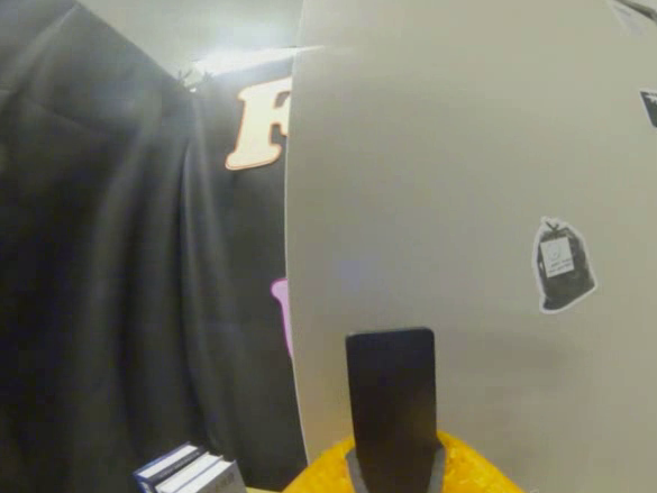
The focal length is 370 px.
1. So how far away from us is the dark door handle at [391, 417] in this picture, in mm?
119 mm
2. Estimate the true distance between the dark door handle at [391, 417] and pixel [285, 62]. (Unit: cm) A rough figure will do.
110 cm
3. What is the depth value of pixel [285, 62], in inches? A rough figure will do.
38 in
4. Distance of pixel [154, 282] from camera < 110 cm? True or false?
true
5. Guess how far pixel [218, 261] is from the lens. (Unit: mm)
837 mm
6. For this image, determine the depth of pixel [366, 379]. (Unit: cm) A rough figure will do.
12 cm
